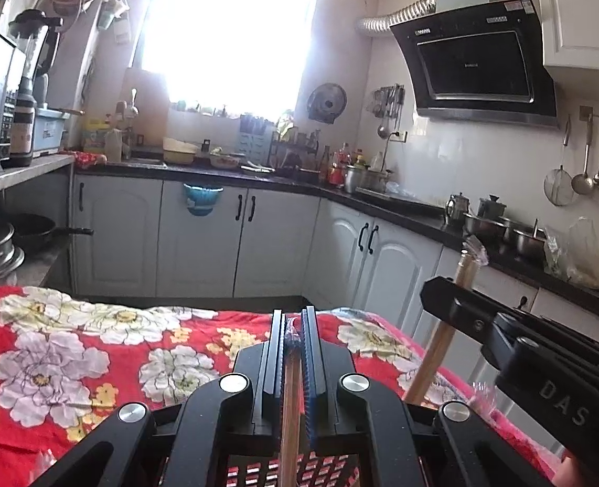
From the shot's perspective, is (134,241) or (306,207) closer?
(134,241)

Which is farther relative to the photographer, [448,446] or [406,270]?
[406,270]

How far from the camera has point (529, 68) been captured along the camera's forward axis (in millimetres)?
960

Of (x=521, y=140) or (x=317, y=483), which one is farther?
(x=521, y=140)

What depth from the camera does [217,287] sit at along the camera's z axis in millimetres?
1609

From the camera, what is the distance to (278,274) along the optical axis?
1.75 m

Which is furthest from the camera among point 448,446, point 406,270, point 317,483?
point 406,270

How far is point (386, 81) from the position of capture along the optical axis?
2042 mm

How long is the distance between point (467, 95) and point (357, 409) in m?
1.73

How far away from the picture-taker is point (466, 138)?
1.50 m

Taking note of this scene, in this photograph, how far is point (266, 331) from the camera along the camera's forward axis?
50.7cm

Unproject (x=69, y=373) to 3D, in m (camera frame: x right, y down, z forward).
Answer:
(-0.277, 0.157, 0.295)

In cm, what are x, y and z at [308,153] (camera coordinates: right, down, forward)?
(6.3, -59.5, 208.5)

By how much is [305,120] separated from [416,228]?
4.240ft

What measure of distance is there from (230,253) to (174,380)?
1247 mm

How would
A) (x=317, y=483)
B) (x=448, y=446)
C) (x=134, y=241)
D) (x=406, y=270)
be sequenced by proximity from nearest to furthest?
(x=448, y=446) → (x=317, y=483) → (x=406, y=270) → (x=134, y=241)

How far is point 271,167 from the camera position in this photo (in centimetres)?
201.8

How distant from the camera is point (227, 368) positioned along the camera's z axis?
0.40m

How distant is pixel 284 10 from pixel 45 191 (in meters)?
1.93

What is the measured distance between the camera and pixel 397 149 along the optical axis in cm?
194.7

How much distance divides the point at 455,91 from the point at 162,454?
5.961ft

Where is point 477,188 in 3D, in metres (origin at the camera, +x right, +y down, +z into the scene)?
(0.896, -0.279, 1.439)

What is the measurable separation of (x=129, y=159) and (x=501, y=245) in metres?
1.80
